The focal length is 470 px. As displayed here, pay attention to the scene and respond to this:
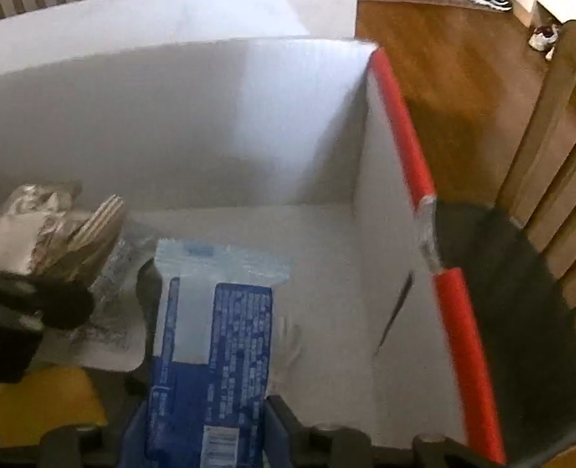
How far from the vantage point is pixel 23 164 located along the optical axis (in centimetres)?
23.9

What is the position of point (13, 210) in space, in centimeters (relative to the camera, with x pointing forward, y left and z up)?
(16.8, 10.8, 1.2)

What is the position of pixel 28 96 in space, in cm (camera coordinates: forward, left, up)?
(20.8, 12.6, 7.3)

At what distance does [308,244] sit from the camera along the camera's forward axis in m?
0.268

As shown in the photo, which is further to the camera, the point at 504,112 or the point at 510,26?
the point at 510,26

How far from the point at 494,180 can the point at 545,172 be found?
23.4cm

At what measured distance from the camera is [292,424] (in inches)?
4.26

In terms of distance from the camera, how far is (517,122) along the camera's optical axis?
64.18 inches

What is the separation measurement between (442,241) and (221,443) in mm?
610

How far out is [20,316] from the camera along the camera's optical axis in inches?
4.52

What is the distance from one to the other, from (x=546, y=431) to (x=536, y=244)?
295 mm

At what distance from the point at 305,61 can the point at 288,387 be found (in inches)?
5.98

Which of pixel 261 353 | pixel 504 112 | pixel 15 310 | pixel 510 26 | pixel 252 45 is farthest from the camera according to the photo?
pixel 510 26

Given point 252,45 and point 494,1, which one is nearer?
point 252,45

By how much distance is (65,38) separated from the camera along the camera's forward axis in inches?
16.99

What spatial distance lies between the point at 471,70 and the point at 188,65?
1909 mm

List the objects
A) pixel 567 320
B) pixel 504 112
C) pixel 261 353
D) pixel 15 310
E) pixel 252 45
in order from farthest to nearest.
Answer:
pixel 504 112, pixel 567 320, pixel 252 45, pixel 261 353, pixel 15 310

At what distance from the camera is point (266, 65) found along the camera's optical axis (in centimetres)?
21.2

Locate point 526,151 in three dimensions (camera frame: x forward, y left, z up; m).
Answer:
(0.660, -0.368, 0.134)

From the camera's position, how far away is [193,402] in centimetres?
13.5

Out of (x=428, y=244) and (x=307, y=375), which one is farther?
(x=307, y=375)

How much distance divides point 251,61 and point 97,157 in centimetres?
10.1

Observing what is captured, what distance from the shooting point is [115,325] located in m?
0.201
